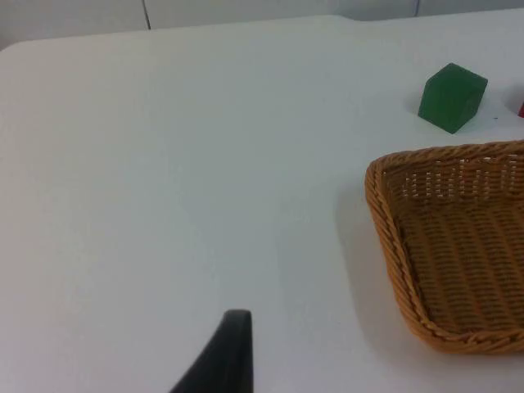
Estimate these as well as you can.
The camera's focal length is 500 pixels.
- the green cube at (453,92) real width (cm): 6.9
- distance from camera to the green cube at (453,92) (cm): 54.5
